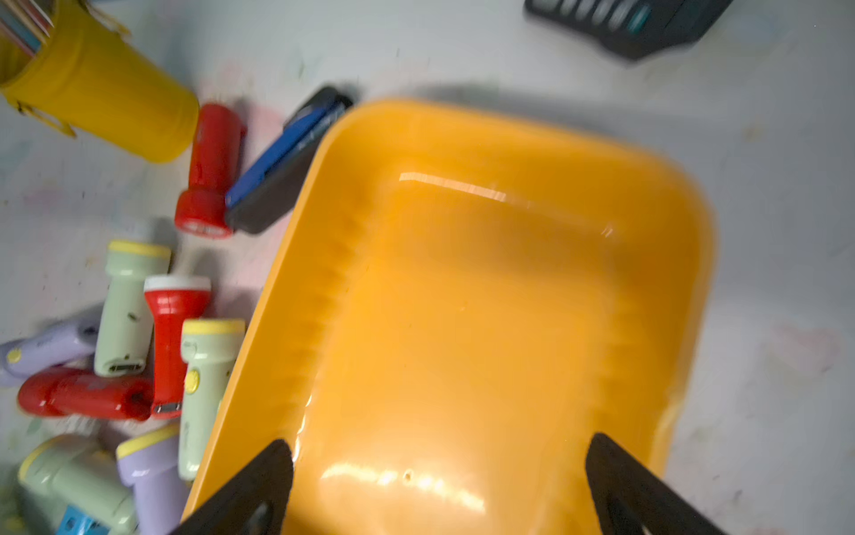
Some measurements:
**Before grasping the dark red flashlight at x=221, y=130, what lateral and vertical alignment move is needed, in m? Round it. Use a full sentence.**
Depth aside, aligning with the dark red flashlight at x=221, y=130 needs a move of 0.22 metres to the left and 0.08 metres up.

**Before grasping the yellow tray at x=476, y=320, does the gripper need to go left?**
no

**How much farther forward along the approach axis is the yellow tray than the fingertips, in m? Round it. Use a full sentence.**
For the fingertips to be even with the yellow tray, the arm must advance 0.14 metres.

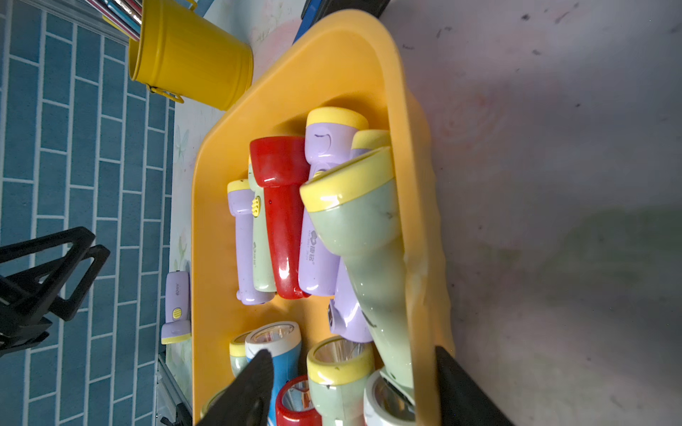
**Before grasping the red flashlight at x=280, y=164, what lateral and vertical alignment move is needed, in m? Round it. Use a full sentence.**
Depth aside, aligning with the red flashlight at x=280, y=164 needs a move of 0.05 metres to the left and 0.04 metres up.

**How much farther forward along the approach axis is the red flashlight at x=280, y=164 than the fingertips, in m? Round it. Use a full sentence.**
For the fingertips to be even with the red flashlight at x=280, y=164, the arm must advance 0.11 metres.

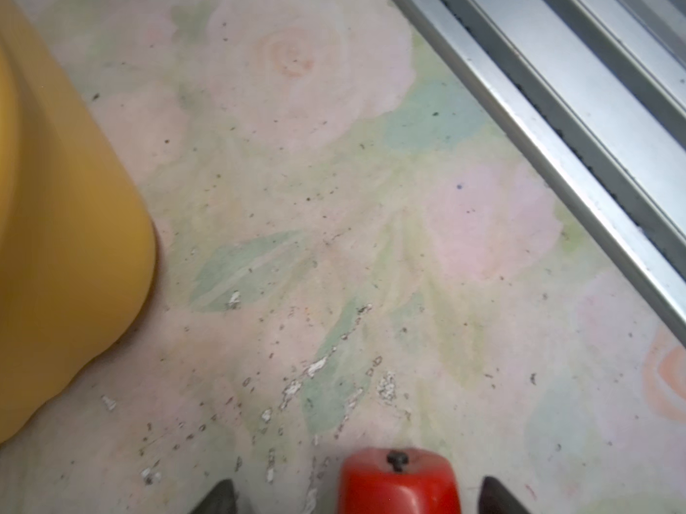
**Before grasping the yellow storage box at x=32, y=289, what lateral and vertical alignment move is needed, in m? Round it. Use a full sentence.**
Depth aside, aligning with the yellow storage box needs a move of 0.07 metres to the left and 0.06 metres up.

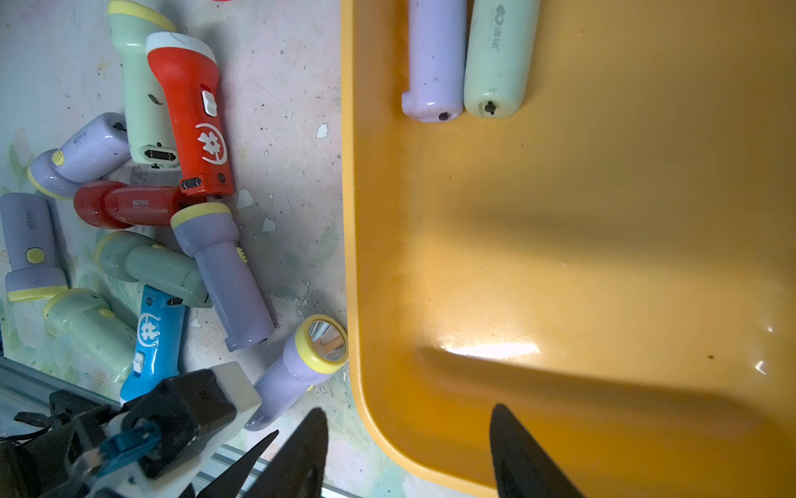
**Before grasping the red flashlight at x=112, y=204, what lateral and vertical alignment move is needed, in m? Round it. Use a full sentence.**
Depth aside, aligning with the red flashlight at x=112, y=204 needs a move of 0.28 metres to the left and 0.01 metres up.

